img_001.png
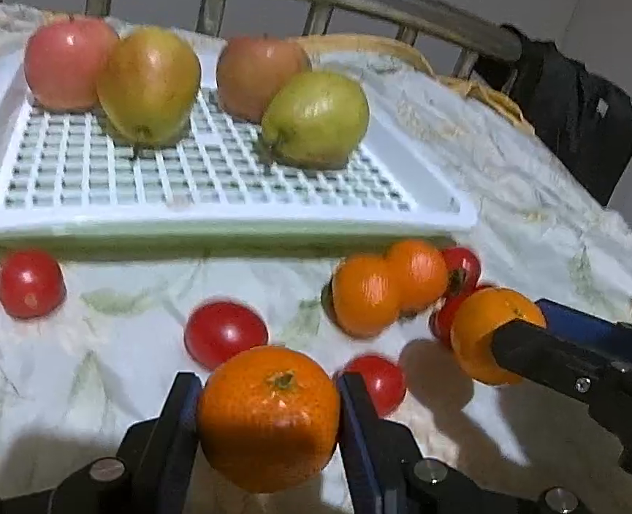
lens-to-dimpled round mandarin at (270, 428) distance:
97 mm.
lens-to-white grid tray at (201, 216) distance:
193 mm.
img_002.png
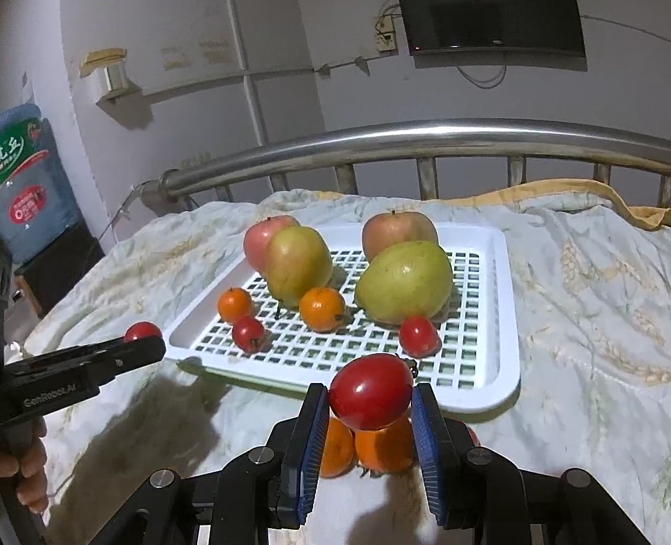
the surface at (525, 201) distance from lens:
431 mm.
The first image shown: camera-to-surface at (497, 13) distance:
1759 mm.
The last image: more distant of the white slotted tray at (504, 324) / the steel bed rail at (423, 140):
The steel bed rail.
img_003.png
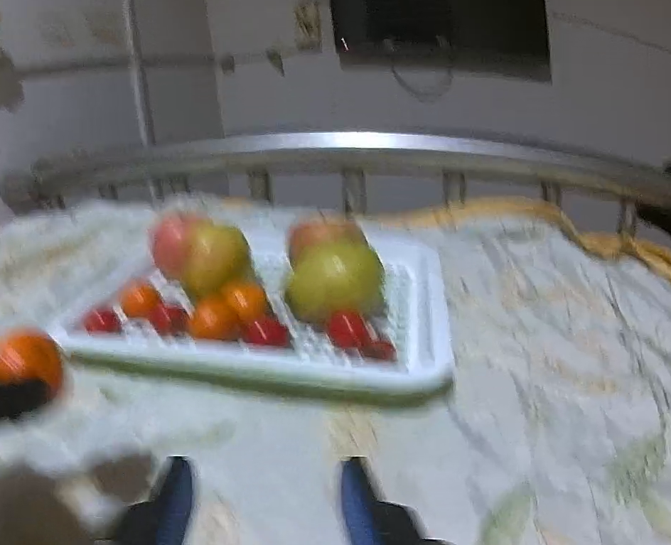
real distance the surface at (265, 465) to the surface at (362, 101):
1539 mm.
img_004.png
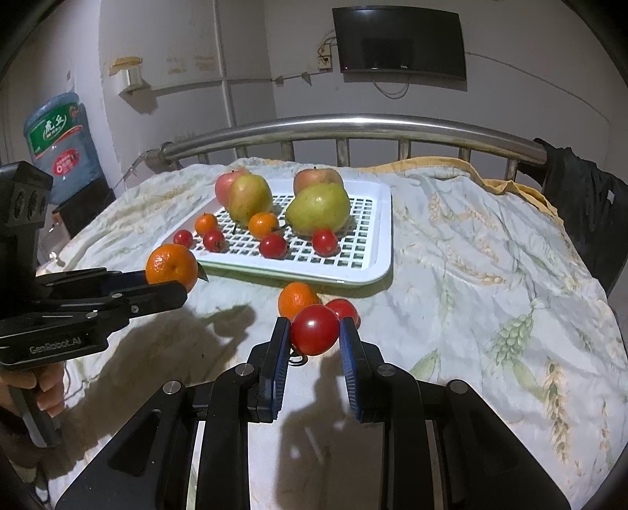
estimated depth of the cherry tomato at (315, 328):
113 mm.
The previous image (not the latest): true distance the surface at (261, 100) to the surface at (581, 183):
1363 mm.
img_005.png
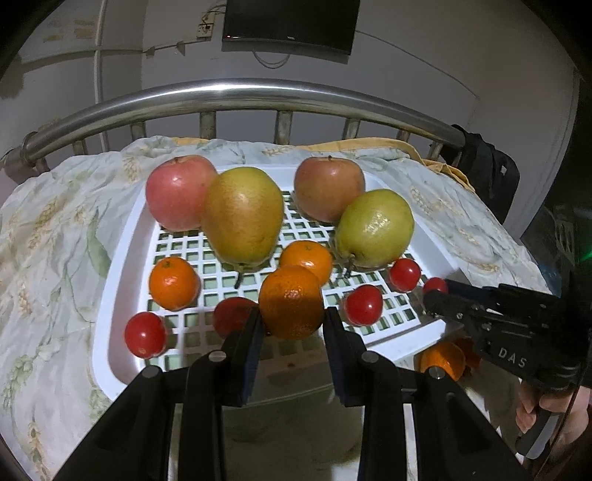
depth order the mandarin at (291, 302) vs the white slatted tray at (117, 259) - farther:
The white slatted tray.
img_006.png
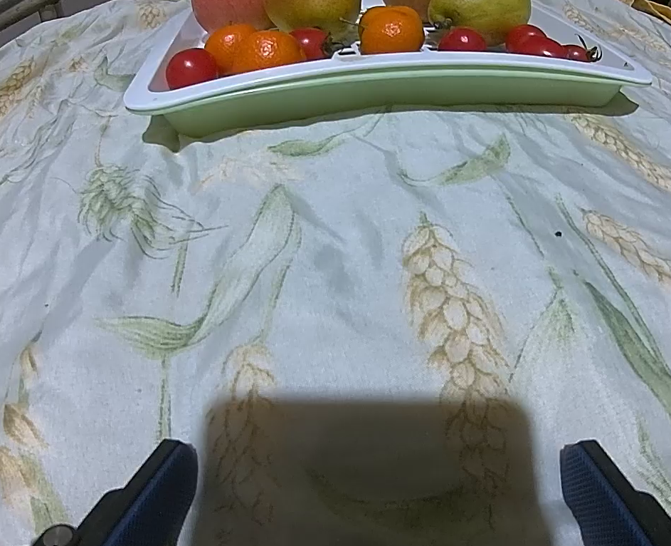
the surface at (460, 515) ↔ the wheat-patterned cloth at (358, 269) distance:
81 mm.
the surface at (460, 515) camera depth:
88 mm.
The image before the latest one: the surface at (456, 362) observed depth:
124 mm.
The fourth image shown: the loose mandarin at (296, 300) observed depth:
206 mm.
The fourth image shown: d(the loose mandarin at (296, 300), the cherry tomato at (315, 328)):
94 mm.
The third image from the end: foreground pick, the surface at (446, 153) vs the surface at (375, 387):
The surface at (375, 387).
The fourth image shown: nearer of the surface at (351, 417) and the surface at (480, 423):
The surface at (480, 423).
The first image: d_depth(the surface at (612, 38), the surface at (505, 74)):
984 mm.
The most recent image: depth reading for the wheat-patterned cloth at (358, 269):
141 mm.
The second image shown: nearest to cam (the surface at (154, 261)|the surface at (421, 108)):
The surface at (154, 261).
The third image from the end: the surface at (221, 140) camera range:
566 mm.
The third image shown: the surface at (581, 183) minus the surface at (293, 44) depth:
-968 mm.
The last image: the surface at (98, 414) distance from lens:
110 mm.
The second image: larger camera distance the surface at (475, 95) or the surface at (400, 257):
The surface at (475, 95).
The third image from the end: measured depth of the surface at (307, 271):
225 mm.
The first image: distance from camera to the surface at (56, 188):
215 mm.
